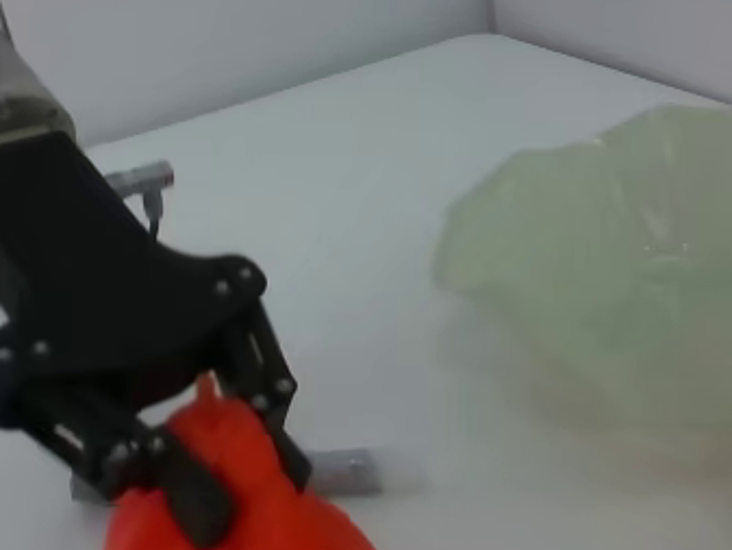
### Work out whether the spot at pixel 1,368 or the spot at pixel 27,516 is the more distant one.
spot at pixel 27,516

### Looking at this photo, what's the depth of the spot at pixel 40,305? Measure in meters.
0.355

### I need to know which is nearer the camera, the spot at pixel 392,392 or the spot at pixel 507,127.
spot at pixel 392,392

